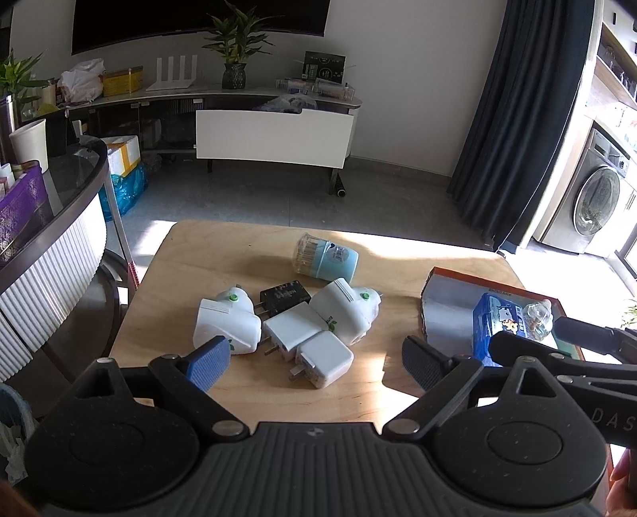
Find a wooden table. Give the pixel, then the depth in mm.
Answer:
(239, 255), 363 mm
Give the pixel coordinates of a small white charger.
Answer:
(325, 364)
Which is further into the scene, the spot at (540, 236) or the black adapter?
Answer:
The spot at (540, 236).
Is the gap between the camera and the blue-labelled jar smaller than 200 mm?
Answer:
No.
